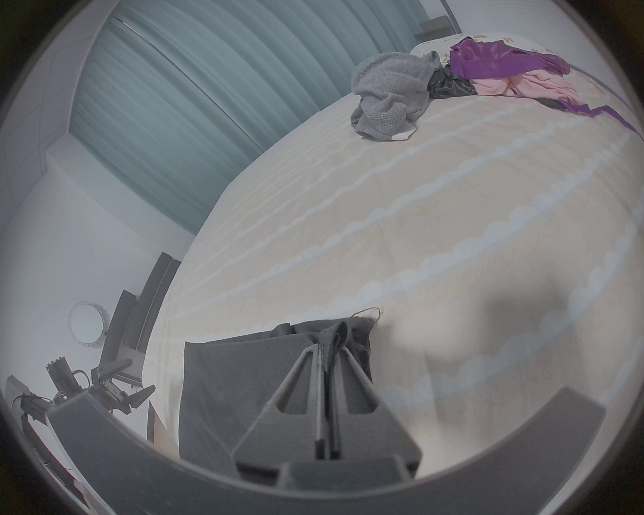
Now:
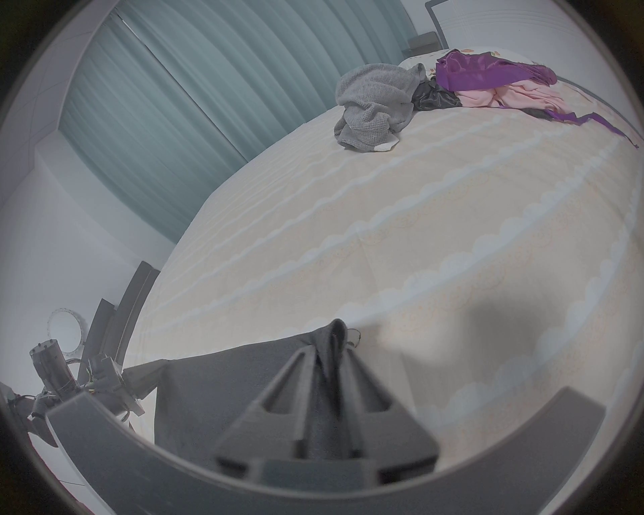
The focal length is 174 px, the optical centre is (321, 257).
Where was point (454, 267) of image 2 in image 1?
[467, 250]
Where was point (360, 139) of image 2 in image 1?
[377, 129]
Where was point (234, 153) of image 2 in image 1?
[251, 144]
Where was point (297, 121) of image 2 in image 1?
[311, 109]
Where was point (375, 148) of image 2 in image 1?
[393, 137]
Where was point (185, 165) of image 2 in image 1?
[202, 158]
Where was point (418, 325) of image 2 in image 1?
[432, 302]
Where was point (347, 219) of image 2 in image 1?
[368, 207]
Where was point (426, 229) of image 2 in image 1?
[442, 215]
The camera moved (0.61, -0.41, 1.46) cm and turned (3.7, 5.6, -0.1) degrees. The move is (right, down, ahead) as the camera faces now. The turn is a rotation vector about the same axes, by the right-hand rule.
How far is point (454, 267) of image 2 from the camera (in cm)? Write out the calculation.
Match in image 1: (467, 250)
Lens distortion: too large to triangulate
Estimated depth ≈ 9.9 cm
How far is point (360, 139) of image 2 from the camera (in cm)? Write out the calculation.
Match in image 1: (377, 129)
Lens distortion: too large to triangulate
Estimated depth ≈ 23.3 cm
